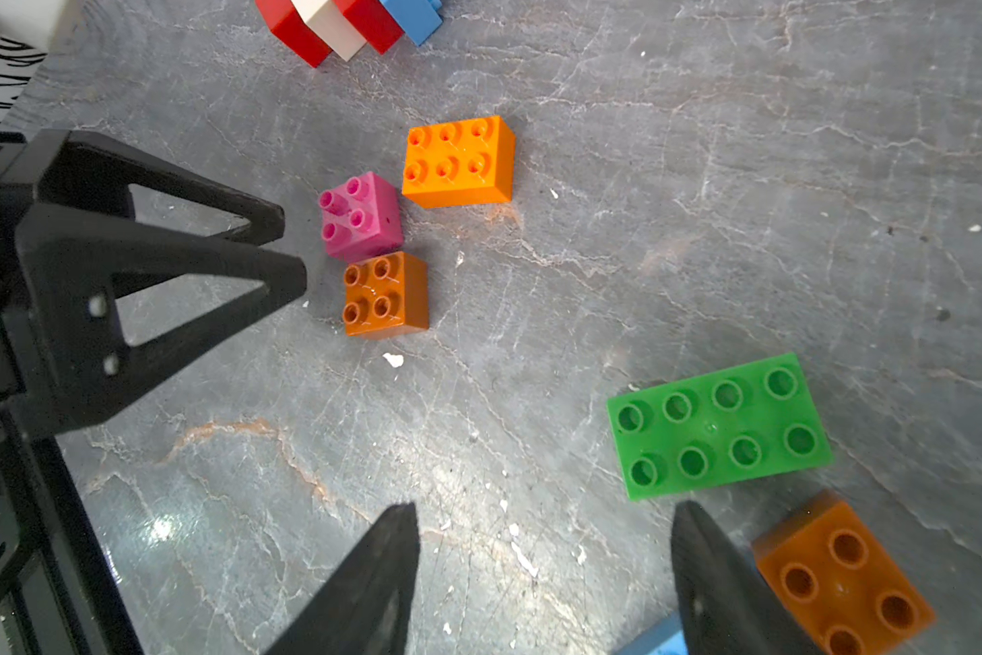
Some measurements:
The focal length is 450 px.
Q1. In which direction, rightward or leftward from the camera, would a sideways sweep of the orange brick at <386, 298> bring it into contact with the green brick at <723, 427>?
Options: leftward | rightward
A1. rightward

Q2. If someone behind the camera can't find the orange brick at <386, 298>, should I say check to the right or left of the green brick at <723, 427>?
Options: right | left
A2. left

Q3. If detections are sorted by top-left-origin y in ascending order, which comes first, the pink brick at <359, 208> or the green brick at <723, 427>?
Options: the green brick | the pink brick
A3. the pink brick

